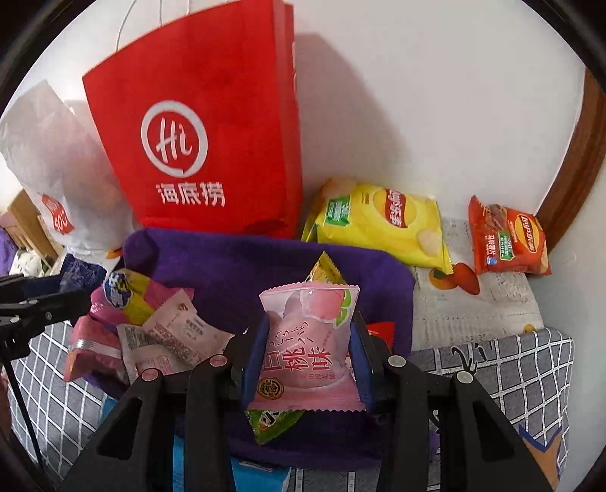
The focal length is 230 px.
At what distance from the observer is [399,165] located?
0.286m

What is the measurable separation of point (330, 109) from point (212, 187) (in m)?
0.167

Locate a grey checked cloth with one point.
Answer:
(504, 375)

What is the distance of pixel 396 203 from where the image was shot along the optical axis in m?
0.276

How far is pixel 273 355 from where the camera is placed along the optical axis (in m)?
0.095

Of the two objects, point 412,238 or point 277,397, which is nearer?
point 277,397

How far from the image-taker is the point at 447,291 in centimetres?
24.7

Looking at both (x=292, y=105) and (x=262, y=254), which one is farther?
(x=262, y=254)

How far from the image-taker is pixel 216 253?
264 millimetres

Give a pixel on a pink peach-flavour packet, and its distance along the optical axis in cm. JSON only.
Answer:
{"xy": [309, 344], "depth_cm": 9.6}

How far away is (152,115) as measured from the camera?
0.152 m

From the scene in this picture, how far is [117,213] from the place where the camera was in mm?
257

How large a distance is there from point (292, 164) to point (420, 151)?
0.580 feet

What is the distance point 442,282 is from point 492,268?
9.5cm

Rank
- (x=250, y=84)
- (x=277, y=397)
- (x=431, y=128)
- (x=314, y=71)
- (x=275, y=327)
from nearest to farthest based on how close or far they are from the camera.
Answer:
1. (x=277, y=397)
2. (x=275, y=327)
3. (x=250, y=84)
4. (x=314, y=71)
5. (x=431, y=128)

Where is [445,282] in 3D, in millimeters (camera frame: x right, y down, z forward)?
(174, 31, 257)

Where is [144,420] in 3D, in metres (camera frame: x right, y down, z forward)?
(-0.048, 0.048, 0.043)

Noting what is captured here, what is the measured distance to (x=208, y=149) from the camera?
18.1cm

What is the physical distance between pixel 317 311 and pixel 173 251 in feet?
0.809

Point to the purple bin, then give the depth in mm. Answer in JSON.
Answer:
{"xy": [242, 265], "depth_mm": 262}
